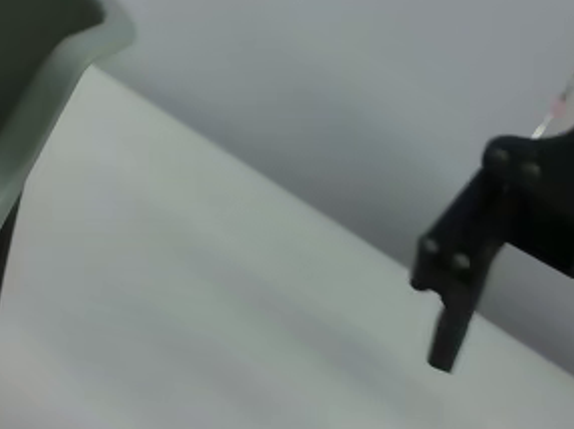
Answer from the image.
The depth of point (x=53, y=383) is 0.516 metres.
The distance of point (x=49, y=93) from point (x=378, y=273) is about 0.575 metres.
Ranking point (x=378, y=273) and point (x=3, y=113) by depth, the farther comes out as point (x=378, y=273).
